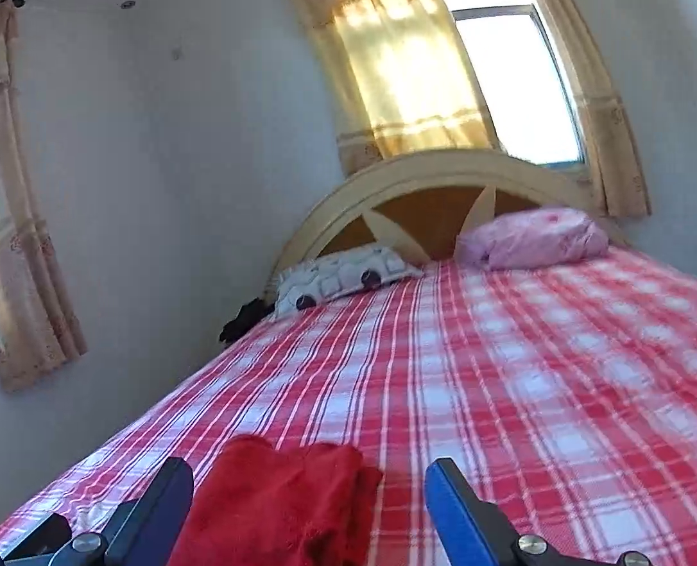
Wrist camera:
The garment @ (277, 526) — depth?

around 1.0 feet

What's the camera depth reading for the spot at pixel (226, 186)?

around 7.0 feet

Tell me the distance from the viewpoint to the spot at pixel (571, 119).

around 5.6 feet

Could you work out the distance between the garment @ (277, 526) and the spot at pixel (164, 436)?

around 1.5 feet

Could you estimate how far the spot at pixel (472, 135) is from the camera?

around 5.9 feet

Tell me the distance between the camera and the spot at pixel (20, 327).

around 3.5 feet

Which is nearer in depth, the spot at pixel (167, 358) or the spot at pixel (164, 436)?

the spot at pixel (164, 436)

